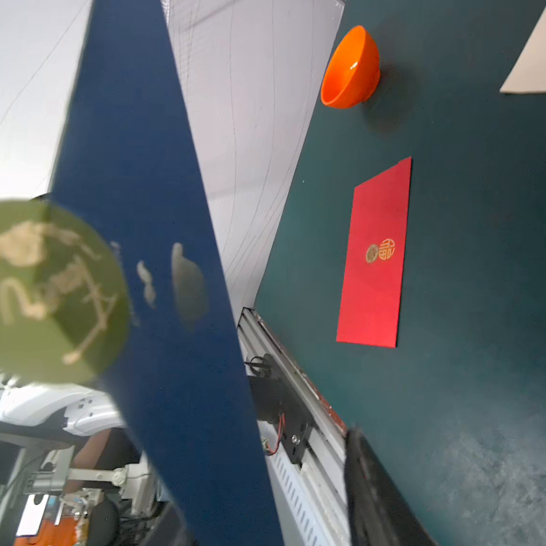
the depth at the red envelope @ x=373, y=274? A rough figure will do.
roughly 0.40 meters
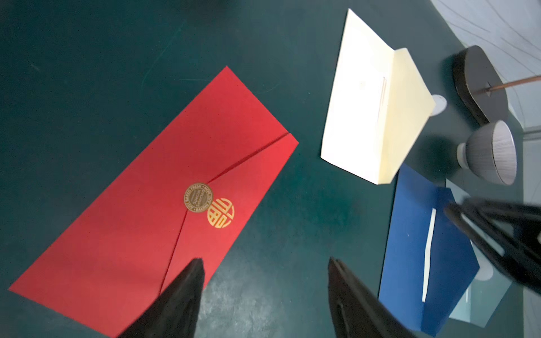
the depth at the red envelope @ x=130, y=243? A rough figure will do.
roughly 0.15 meters
